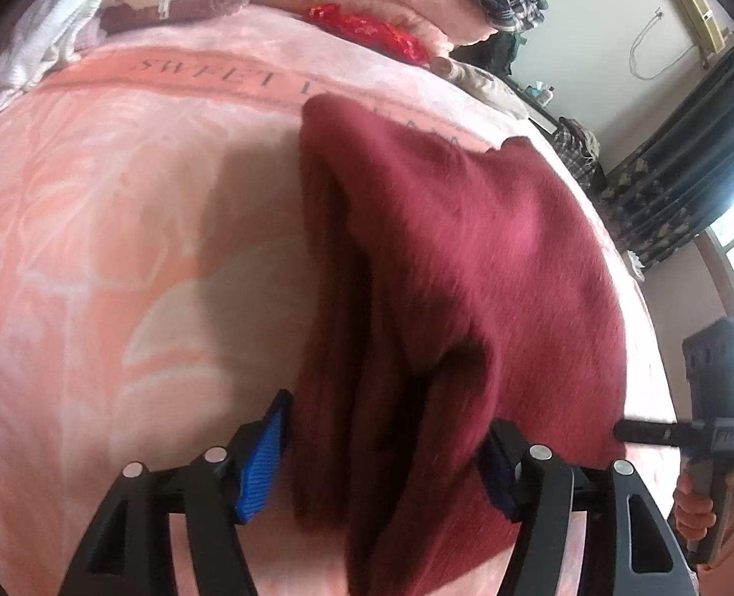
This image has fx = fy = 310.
Assess if pixel (413,166) is at a larger distance from the camera than pixel (127,408). Answer yes or no.
Answer:
yes
Let me know the depth of pixel (251,330). In meters, please. Reply in plain English.
Answer:
Relative to the camera, pixel (251,330) sits at a depth of 0.134 m.
Estimate depth: pixel (444,405). In meters, please. Reply in plain English.
Answer:
Pixel (444,405) has a depth from the camera of 0.085 m.
